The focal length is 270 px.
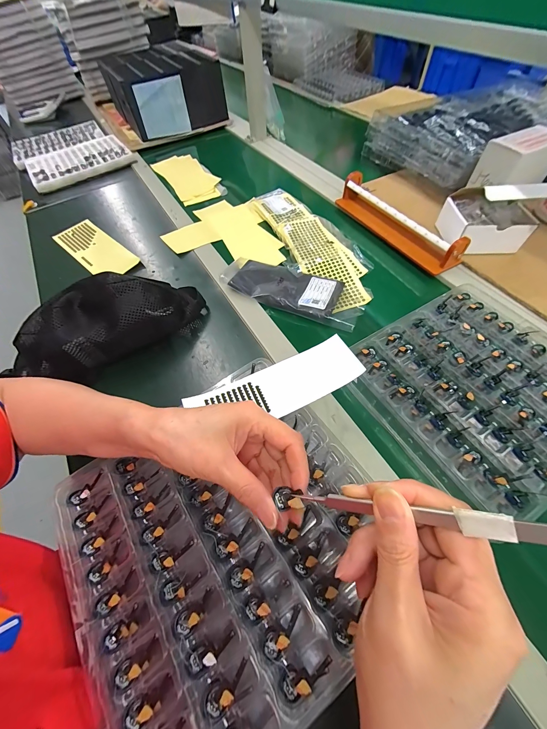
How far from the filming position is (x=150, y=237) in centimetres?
58.2

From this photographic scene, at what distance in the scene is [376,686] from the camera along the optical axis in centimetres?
11.8

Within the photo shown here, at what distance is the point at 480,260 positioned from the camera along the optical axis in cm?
48.7

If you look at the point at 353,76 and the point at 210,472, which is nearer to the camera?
the point at 210,472

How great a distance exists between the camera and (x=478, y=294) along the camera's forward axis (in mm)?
419

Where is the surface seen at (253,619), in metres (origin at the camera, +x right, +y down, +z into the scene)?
(-0.015, 0.198, 0.208)

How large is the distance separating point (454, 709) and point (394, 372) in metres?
0.298

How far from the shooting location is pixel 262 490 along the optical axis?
0.626ft

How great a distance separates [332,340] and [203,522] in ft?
0.746

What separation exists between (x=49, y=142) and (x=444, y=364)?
4.042 ft

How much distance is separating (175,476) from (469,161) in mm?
772

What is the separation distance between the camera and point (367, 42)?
4.192 ft

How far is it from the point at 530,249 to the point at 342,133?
1.053 metres

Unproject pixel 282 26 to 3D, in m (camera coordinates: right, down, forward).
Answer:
(0.034, -1.255, 0.997)

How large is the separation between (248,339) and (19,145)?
1046mm

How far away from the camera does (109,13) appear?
85.2cm

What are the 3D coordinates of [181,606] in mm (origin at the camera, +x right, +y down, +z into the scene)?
(-75, 197, 219)

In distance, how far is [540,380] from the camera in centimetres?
33.9

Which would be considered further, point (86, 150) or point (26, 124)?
point (26, 124)

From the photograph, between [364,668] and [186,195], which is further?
[186,195]

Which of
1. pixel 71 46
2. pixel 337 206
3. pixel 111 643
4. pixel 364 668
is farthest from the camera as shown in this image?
pixel 71 46

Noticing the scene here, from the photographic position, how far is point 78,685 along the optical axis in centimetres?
19.8

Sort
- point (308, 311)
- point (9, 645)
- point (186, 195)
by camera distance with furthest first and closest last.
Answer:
point (186, 195)
point (308, 311)
point (9, 645)
